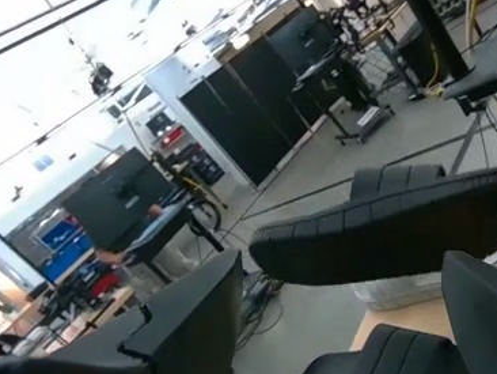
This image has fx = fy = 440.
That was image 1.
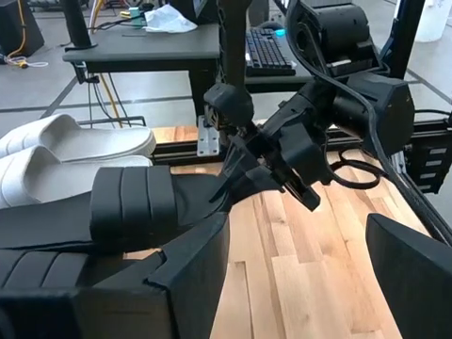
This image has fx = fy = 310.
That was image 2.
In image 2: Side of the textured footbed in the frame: left.
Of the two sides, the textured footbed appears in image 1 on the right.
